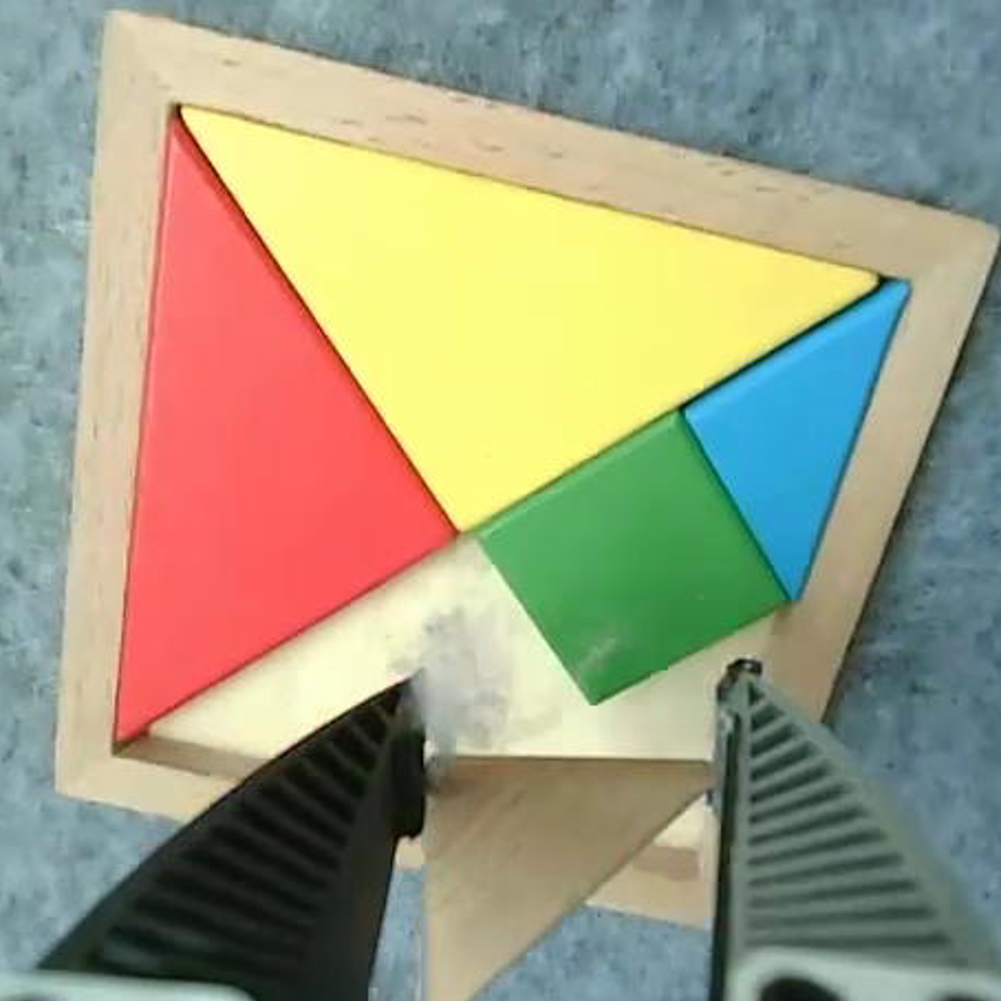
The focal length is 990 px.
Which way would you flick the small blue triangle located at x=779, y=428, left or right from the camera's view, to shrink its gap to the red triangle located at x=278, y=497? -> left
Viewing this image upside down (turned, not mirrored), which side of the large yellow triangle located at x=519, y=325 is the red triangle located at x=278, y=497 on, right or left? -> right
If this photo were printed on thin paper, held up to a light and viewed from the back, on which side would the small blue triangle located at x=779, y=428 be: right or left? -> left
